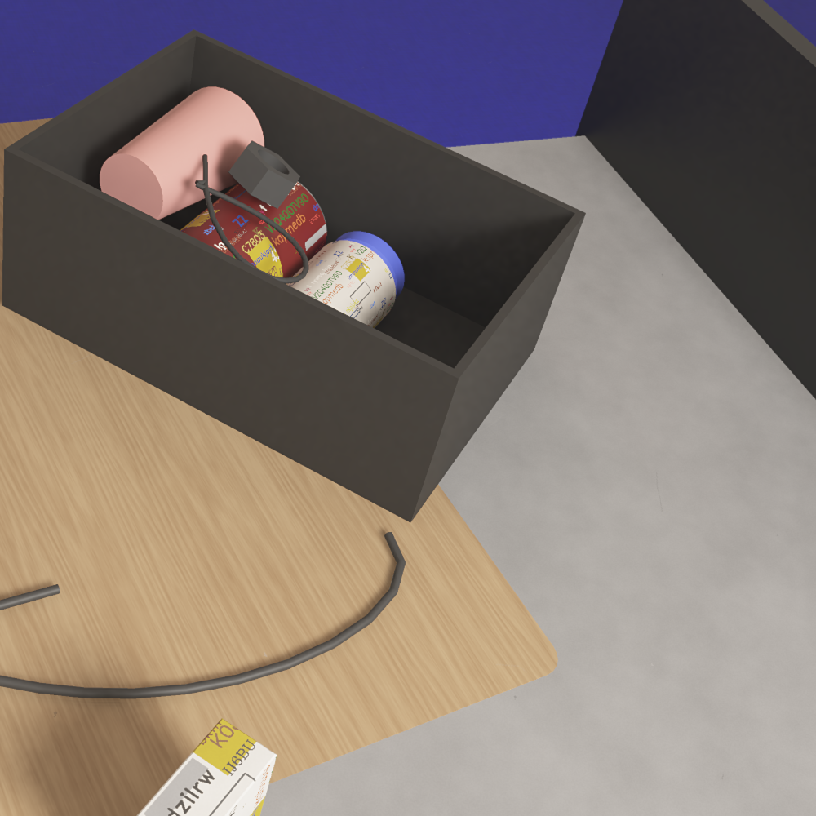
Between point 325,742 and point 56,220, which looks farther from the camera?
point 56,220

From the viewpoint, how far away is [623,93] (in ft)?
3.654

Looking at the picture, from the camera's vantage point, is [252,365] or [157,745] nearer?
[157,745]

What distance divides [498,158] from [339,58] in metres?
1.485

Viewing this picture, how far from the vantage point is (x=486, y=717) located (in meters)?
0.715

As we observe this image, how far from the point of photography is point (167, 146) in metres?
0.838

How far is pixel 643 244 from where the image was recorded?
107.0 centimetres

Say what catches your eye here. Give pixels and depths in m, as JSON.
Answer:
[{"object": "cup", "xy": [179, 152], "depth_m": 0.841}]

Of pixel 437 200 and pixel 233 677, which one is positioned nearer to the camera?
pixel 233 677

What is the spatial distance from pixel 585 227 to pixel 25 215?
45.8cm

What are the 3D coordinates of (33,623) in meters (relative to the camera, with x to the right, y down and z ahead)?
(-0.194, 0.112, 0.695)

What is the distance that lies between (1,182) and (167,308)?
0.777 feet

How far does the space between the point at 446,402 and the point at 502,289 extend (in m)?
0.206

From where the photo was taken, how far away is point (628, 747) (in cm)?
72.1

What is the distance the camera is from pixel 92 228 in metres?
0.782

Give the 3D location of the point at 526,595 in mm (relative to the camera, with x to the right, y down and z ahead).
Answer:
(69, 109, 782)

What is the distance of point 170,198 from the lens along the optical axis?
83.5 cm

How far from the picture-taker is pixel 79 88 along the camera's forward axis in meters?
2.256
